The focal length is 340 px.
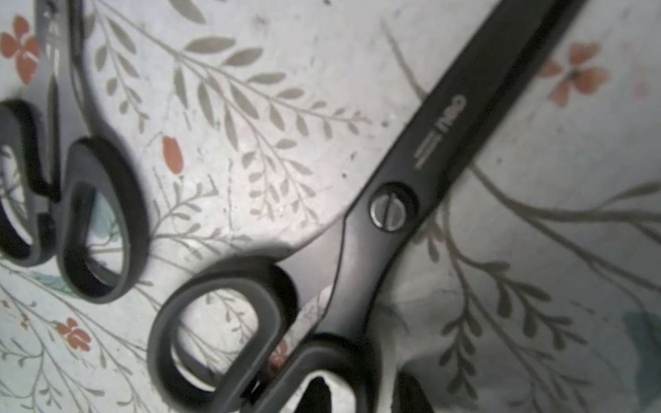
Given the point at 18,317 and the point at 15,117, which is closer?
the point at 15,117

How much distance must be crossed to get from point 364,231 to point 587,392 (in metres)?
0.06

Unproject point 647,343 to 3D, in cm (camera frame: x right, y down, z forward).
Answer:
(6.9, 2.8, 6.6)

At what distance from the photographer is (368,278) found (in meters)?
0.08

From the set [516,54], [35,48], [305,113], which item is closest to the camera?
[516,54]

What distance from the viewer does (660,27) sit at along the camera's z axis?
0.160ft

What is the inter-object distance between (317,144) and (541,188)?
0.05m

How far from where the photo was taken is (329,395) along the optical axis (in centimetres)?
8.2

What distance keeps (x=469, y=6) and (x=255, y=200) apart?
0.06 m

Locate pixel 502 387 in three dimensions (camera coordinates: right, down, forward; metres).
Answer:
(0.044, 0.043, 0.082)

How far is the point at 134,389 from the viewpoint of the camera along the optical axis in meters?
0.14

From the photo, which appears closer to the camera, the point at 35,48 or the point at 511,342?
the point at 511,342

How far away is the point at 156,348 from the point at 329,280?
0.207 ft

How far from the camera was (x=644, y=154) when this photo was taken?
55mm

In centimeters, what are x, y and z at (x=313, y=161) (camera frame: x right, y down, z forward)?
(-0.3, -1.0, 8.0)

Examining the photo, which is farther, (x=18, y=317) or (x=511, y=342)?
(x=18, y=317)

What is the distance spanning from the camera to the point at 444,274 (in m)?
0.08

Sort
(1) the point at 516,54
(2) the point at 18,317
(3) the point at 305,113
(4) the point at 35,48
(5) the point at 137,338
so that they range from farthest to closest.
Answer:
1. (2) the point at 18,317
2. (5) the point at 137,338
3. (4) the point at 35,48
4. (3) the point at 305,113
5. (1) the point at 516,54

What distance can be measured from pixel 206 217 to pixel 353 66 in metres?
0.06

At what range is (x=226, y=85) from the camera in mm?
81

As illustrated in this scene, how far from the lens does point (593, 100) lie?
0.06 metres

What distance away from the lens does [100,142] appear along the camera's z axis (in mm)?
98

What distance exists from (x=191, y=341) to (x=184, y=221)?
0.138 feet
